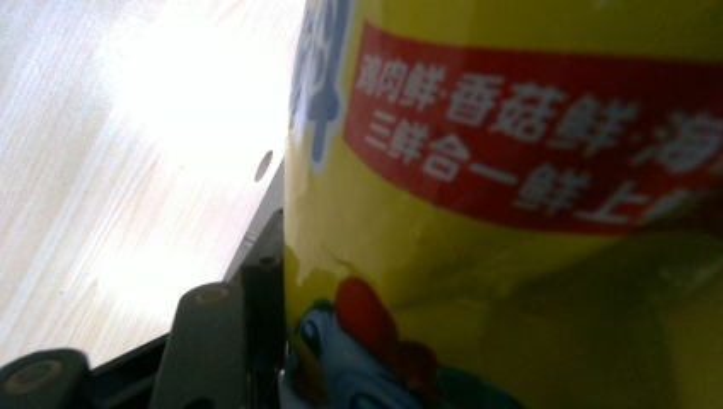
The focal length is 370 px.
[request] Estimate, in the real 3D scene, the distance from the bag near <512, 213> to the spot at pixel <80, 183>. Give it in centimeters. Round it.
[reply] 22 centimeters
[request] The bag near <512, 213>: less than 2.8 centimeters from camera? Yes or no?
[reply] no
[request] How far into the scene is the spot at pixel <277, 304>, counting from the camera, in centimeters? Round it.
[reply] 8 centimeters
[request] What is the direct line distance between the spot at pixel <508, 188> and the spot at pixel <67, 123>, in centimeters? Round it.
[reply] 20 centimeters
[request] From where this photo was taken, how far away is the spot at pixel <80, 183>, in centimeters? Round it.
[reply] 19 centimeters
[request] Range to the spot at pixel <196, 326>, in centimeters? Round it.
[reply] 7 centimeters
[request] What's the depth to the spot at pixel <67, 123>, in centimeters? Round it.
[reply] 17 centimeters
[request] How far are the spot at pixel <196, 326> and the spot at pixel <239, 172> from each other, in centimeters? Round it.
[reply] 30 centimeters
